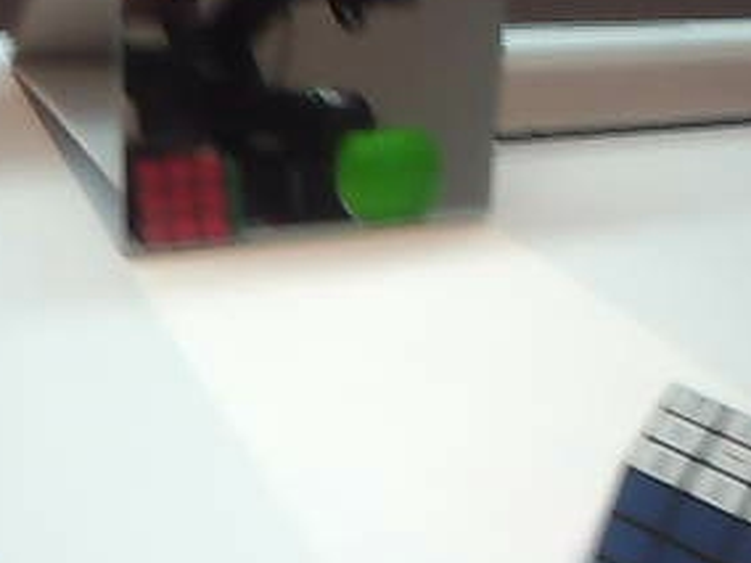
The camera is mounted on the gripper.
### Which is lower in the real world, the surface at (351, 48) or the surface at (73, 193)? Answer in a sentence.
Of the surface at (351, 48) and the surface at (73, 193), the surface at (73, 193) is lower.

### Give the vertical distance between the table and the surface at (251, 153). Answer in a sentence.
The surface at (251, 153) is 4.2 centimeters above the table.

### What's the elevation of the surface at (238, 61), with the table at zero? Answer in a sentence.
Measured up from the table, the surface at (238, 61) is at 8.2 centimeters.

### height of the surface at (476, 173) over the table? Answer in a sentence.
Measured up from the table, the surface at (476, 173) is at 2.4 centimeters.

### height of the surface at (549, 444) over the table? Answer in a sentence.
Relative to the table, the height of the surface at (549, 444) is 0.0 centimeters.

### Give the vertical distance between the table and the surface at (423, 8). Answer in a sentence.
Relative to the table, the height of the surface at (423, 8) is 10.4 centimeters.

